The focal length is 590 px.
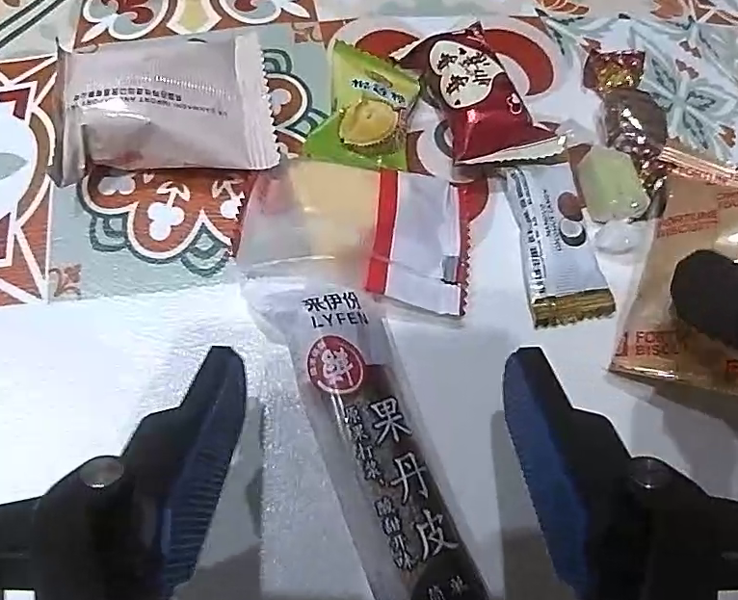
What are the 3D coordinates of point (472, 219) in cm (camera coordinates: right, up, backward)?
(3.0, 2.3, -16.9)

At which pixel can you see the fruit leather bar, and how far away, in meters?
(394, 469), 0.123 meters

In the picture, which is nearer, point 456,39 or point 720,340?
point 720,340

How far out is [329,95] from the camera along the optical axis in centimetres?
18.1

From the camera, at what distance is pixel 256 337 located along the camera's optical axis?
0.147 metres

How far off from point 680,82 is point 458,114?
0.382ft

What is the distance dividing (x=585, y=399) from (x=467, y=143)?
0.260ft

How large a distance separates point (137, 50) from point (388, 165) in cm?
8.0

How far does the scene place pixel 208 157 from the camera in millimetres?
150

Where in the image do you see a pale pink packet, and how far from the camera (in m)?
[165,115], 0.143 m

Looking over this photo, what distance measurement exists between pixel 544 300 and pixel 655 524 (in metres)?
0.095

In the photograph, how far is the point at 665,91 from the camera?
0.204 metres

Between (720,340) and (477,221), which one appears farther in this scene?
(477,221)

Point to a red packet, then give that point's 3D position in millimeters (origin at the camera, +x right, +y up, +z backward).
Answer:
(478, 98), at (32, 58, -164)

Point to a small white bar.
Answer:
(559, 253)

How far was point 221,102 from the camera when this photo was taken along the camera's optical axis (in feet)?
0.503

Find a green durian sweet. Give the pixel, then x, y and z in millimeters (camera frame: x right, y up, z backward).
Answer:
(368, 117), at (0, 51, -162)

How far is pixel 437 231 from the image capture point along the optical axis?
6.25 inches

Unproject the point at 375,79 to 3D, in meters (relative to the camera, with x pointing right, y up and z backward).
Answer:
(0.002, 0.066, -0.170)

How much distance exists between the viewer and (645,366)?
145 millimetres

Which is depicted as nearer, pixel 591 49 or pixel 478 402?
pixel 478 402

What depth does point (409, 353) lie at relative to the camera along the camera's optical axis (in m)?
0.150
